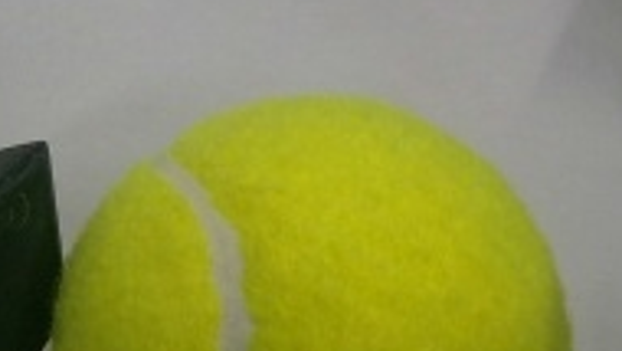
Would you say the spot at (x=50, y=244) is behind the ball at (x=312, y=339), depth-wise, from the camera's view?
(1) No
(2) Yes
2
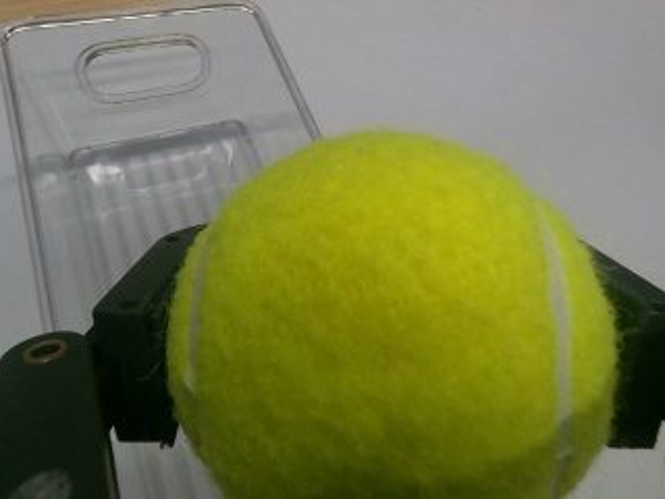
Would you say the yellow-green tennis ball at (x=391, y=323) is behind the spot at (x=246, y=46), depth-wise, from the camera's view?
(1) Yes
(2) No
2
